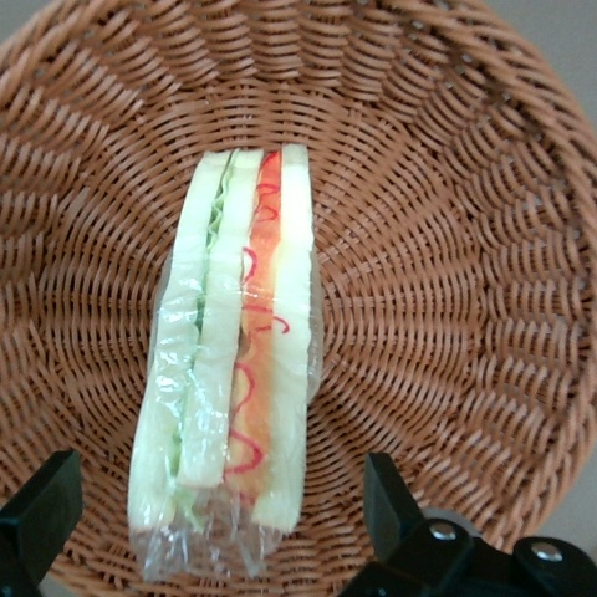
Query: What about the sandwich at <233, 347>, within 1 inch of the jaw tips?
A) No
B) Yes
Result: A
